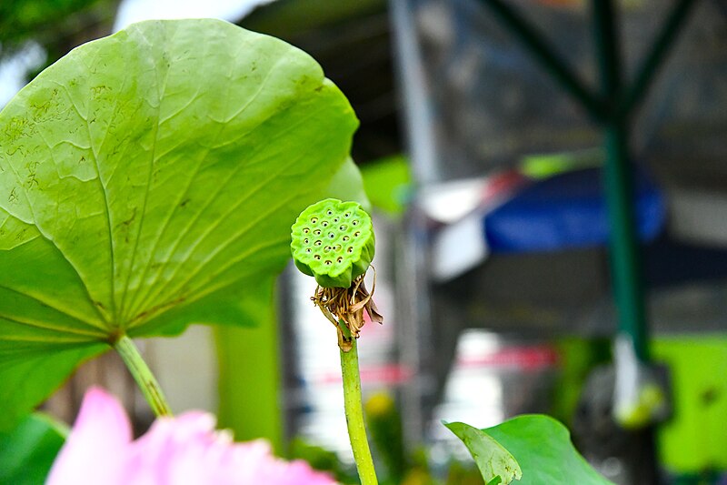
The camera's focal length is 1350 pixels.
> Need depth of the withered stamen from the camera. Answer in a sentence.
It's about 94.6 centimeters away.
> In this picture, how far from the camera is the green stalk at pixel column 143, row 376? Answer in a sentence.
It's about 116.8 centimeters away.
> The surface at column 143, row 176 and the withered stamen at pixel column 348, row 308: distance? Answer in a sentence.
I'd say 25.3 centimeters.
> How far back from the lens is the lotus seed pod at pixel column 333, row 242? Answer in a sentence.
The depth is 94.2 centimeters.
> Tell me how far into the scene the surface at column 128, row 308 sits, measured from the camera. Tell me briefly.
120.0 centimeters, roughly.
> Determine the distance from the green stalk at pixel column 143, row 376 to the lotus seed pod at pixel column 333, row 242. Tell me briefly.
Just about 30.4 centimeters.
